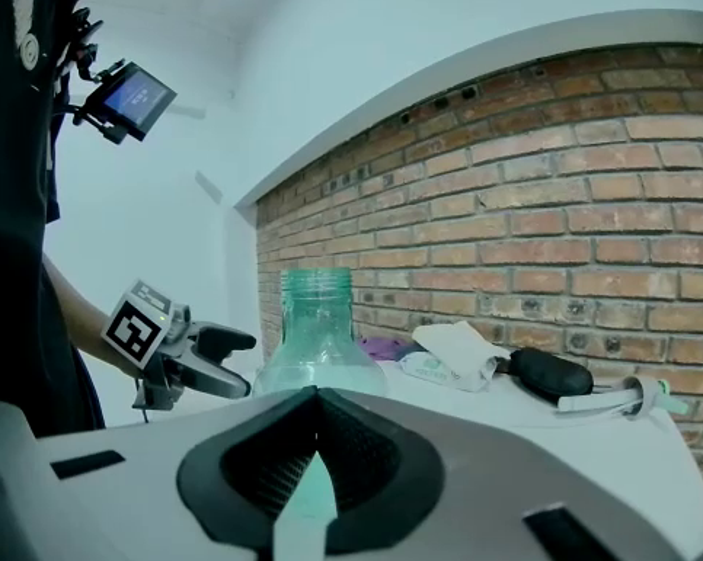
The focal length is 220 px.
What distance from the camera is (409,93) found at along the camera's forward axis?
1.501 ft

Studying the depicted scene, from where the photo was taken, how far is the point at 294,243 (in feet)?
3.296

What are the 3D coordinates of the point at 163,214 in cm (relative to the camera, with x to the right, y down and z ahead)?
(-112.5, -41.0, 100.5)

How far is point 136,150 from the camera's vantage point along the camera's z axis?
2.706ft

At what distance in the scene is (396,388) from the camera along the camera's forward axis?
425 millimetres

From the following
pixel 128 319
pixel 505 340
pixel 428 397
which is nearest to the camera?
pixel 128 319

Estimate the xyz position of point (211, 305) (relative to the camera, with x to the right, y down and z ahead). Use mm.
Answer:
(-901, 171, 1238)

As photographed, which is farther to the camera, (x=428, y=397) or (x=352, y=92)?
(x=352, y=92)

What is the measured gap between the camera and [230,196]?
1.239m

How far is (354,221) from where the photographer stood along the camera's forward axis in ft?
2.439

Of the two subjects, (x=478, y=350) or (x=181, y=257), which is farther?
(x=181, y=257)

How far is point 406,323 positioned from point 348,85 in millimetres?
718

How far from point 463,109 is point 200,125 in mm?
1593

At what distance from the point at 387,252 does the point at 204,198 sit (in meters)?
1.267

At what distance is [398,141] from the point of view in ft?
1.968

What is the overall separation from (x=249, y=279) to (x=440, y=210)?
1.183 meters

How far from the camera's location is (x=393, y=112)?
1.772ft
